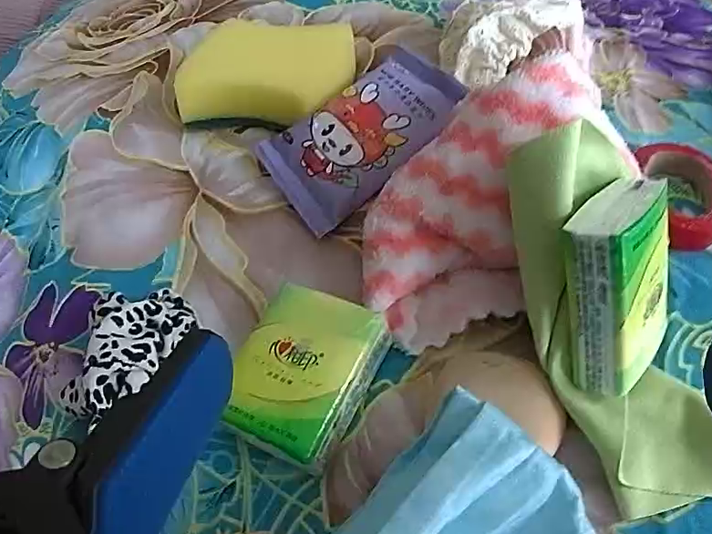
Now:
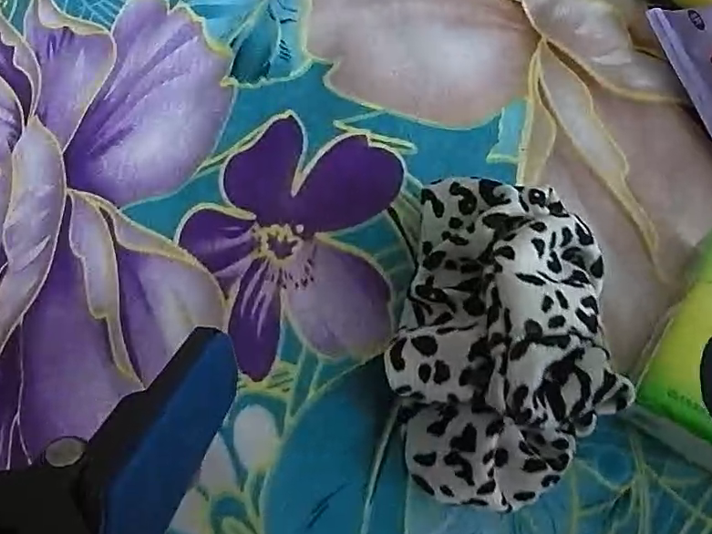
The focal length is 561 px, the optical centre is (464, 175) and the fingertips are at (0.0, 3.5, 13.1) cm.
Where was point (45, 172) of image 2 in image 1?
out of view
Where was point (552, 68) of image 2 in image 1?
[201, 210]
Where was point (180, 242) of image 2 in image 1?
[5, 365]
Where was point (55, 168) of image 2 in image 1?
out of view
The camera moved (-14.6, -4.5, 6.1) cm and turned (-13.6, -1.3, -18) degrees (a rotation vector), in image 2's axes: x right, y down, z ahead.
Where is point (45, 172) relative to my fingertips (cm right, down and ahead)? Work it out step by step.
In image 1: out of view, so can't triangulate
Depth by eye ≈ 13.9 cm
Right of the camera ≈ -13.1 cm
Down from the camera ≈ -0.1 cm
Offset = (right, down, depth) − fingertips = (-13.1, -0.1, 13.9) − (0.0, 3.5, 13.1) = (-13.1, -3.6, 0.8) cm
Between the fingers? no
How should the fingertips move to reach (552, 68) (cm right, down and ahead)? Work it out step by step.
In image 1: (201, 210)
Lens distortion: too large to triangulate
Depth by eye ≈ 19.1 cm
Right of the camera = (x − centre x) × depth / focal length = (552 − 464) × 19.1 / 561 = 3.0 cm
Down from the camera = (y − centre y) × depth / focal length = (68 − 175) × 19.1 / 561 = -3.6 cm
Offset = (right, down, depth) − fingertips = (3.0, -3.6, 19.1) − (0.0, 3.5, 13.1) = (3.0, -7.1, 6.0) cm
Between the fingers? no
